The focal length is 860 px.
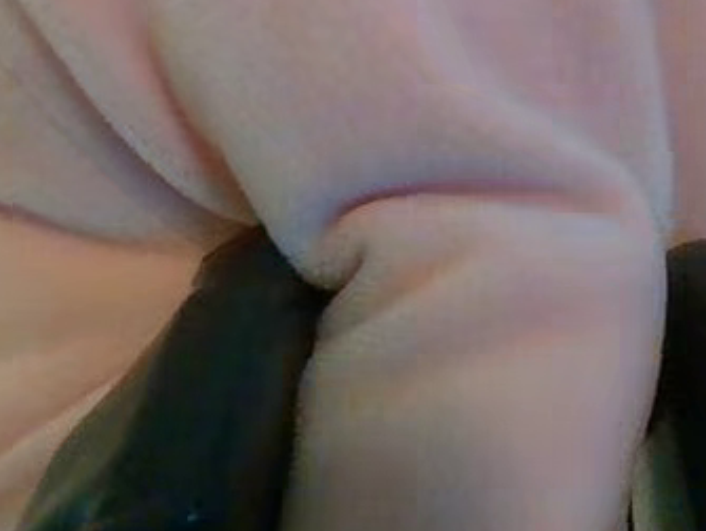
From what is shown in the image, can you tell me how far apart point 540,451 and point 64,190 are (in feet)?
0.187

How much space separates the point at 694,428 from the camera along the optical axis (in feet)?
0.253

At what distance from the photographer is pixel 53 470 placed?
0.236 feet

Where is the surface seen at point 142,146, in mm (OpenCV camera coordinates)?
(-21, -12, 86)

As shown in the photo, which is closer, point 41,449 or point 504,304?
point 504,304

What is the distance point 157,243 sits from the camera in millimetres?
93

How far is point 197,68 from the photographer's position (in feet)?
0.262

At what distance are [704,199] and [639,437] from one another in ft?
0.123

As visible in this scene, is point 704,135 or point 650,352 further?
point 704,135

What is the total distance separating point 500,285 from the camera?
0.236 feet

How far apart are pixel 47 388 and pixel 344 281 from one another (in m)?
0.040

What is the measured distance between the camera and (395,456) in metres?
0.070

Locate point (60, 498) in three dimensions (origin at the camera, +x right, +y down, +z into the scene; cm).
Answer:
(-2.1, 1.7, 6.7)

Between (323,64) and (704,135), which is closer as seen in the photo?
(323,64)

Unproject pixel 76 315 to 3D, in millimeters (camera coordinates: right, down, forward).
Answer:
(-30, 5, 98)

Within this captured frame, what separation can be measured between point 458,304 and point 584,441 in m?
0.015

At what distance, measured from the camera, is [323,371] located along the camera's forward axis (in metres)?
0.075

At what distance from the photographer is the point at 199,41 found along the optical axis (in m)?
0.079

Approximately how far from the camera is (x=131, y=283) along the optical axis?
3.73 inches

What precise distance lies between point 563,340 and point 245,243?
33 millimetres

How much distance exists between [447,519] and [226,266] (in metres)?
0.032
